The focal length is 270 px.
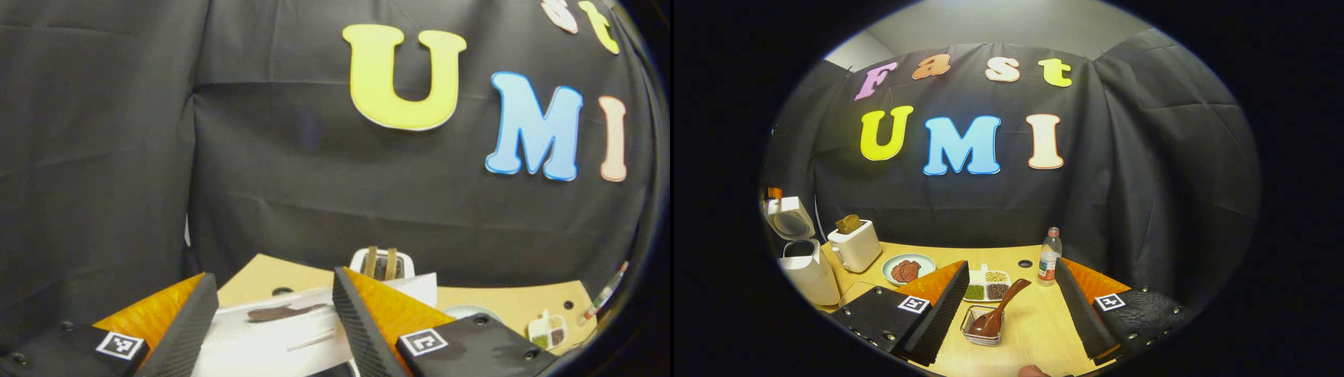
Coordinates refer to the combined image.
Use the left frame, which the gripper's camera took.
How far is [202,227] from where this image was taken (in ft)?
3.05

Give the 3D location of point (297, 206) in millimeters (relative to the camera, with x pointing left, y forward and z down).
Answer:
(113, 810, 65)

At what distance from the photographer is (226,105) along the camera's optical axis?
784mm

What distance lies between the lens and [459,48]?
0.58 m

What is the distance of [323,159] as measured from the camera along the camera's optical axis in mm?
755

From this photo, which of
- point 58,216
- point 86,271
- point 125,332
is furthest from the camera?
point 86,271

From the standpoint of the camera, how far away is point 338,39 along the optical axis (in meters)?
0.67

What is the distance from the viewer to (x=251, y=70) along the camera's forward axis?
0.75m

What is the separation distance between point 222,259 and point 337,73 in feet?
2.88

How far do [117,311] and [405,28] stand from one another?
1.42 metres

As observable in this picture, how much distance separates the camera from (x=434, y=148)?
681mm

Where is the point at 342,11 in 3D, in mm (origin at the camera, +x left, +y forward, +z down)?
(-62, 643, -606)

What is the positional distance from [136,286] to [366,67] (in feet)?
3.68

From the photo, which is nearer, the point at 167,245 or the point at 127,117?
the point at 127,117

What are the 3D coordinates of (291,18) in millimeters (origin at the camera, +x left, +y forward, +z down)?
(109, 686, -623)

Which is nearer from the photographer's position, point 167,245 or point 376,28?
point 376,28

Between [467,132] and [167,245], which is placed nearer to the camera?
[467,132]

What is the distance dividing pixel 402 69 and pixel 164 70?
29.53 inches

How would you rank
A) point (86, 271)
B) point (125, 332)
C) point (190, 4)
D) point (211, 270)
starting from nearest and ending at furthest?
point (125, 332)
point (86, 271)
point (190, 4)
point (211, 270)

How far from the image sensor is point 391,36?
0.62m

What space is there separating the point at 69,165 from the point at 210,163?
19.31 inches

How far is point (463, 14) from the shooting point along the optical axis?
1.807 ft

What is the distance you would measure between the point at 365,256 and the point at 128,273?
78.3cm
